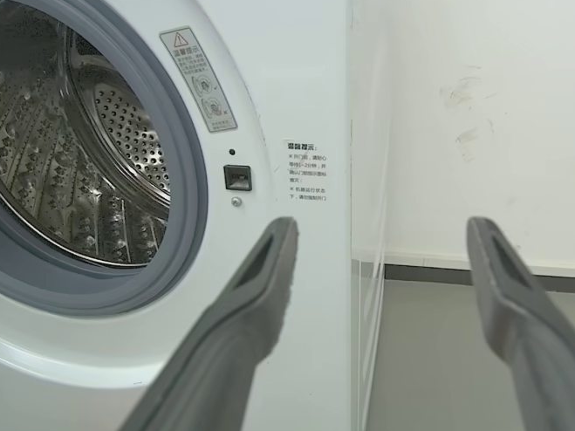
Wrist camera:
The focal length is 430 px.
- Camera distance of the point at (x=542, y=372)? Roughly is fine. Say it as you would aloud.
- seven centimetres
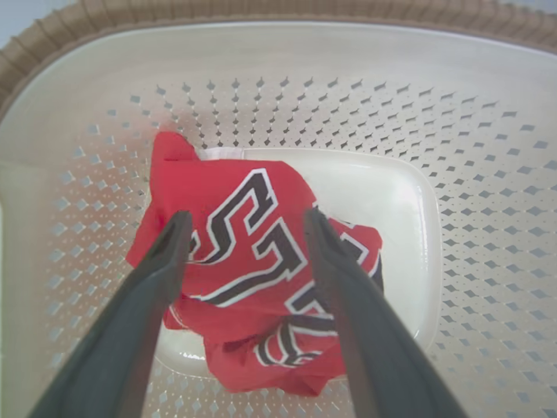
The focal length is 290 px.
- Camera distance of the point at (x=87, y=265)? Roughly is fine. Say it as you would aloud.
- fifteen centimetres
